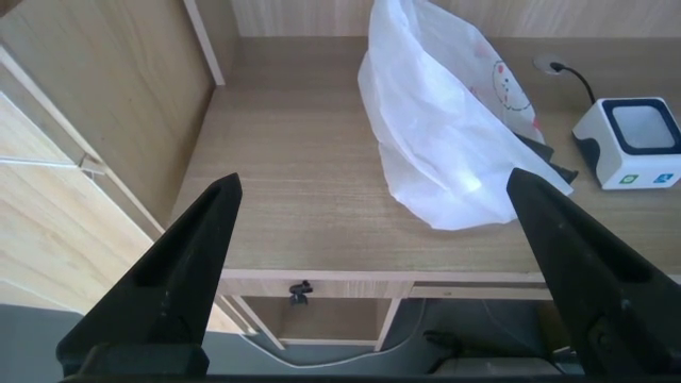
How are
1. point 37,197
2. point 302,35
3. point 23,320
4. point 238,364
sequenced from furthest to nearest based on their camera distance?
point 23,320
point 238,364
point 302,35
point 37,197

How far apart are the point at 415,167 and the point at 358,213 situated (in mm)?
92

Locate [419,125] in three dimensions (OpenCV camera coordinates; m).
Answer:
(0.094, -0.086, 0.405)

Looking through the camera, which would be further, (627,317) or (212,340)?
(212,340)

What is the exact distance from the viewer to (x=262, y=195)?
1.515 feet

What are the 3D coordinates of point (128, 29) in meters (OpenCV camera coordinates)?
(-0.230, -0.190, 0.390)

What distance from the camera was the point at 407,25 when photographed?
1.353ft

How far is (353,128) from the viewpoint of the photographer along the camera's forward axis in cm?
52.6

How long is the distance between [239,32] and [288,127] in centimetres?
25.5

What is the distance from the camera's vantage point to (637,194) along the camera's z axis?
0.46 metres

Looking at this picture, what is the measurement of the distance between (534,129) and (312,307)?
705 millimetres

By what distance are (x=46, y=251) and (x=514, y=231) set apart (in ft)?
2.27

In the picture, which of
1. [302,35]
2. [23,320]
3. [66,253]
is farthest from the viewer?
[23,320]

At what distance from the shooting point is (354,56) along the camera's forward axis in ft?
2.04

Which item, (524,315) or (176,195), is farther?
(524,315)

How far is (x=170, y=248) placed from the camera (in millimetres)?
95

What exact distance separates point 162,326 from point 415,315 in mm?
1066

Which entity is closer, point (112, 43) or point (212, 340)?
point (112, 43)

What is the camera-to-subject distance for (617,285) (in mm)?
79

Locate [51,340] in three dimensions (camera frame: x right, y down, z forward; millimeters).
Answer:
(-866, 425, 1087)

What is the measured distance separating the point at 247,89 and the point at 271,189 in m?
0.21

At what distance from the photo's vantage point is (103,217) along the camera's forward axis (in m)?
0.44

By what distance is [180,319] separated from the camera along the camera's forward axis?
85 millimetres
